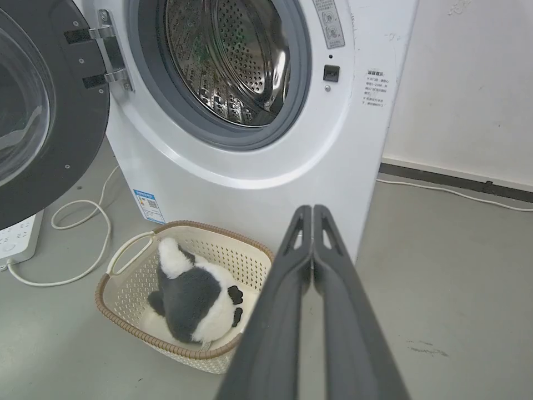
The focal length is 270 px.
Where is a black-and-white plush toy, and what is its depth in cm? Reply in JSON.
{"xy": [197, 299], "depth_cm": 50.2}
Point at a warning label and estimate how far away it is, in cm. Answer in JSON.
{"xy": [377, 82], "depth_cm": 36.8}
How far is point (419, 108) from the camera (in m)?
0.88
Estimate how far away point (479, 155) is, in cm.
91.0
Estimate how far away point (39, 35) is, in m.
0.39
